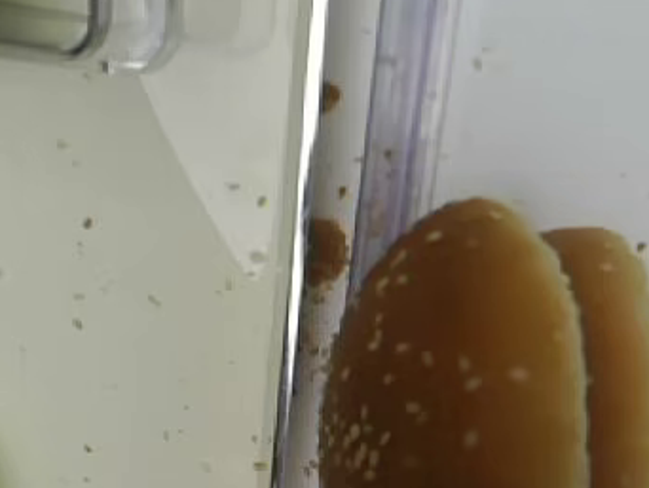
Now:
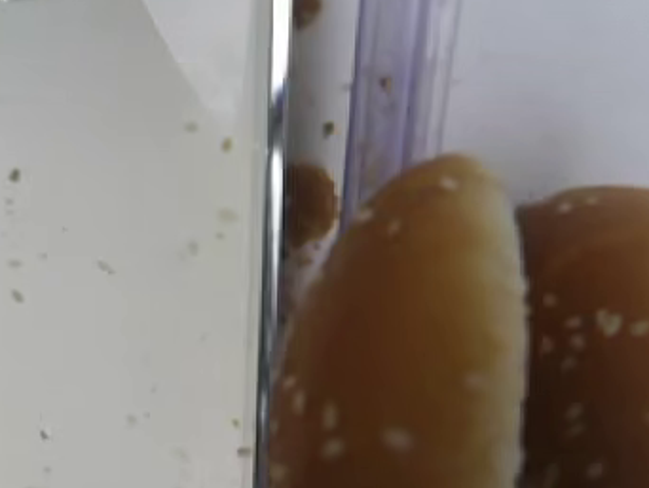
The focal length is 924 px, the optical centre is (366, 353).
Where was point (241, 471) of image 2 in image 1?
[257, 483]
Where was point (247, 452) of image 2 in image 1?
[263, 466]
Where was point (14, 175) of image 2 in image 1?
[86, 223]
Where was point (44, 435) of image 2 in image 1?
[88, 449]
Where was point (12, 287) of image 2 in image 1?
[74, 317]
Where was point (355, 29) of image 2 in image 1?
[367, 113]
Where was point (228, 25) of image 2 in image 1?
[267, 108]
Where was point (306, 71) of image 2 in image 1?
[326, 146]
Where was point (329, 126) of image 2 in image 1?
[343, 189]
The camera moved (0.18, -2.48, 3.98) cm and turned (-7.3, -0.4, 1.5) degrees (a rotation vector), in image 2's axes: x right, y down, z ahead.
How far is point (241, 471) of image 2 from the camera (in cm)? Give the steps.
Same point in image 1: (257, 483)
Lens distortion: small
Corrected for the turn = (257, 483) rotated by (7.3, 0.4, -1.5) degrees = (266, 367)
Disparity in y = 367 - 471 = -104 px
Pixels from centre = 367 - 353 = 14 px
Depth = (focal length * move down - pixels from centre * move ahead) / disparity = (924 * (-2.48) - 14 * 3.98) / (-104) = (-2291.52 - 55.72) / (-104) = -2347.24 / (-104) = 22.6 cm
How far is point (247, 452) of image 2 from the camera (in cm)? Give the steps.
Same point in image 1: (263, 466)
Lens distortion: small
Corrected for the turn = (263, 466) rotated by (7.3, 0.4, -1.5) degrees = (272, 350)
Disparity in y = 350 - 452 = -102 px
Pixels from centre = 350 - 353 = -3 px
Depth = (focal length * move down - pixels from centre * move ahead) / disparity = (924 * (-2.48) - (-3) * 3.98) / (-102) = (-2291.52 - (-11.94)) / (-102) = -2279.58 / (-102) = 22.3 cm
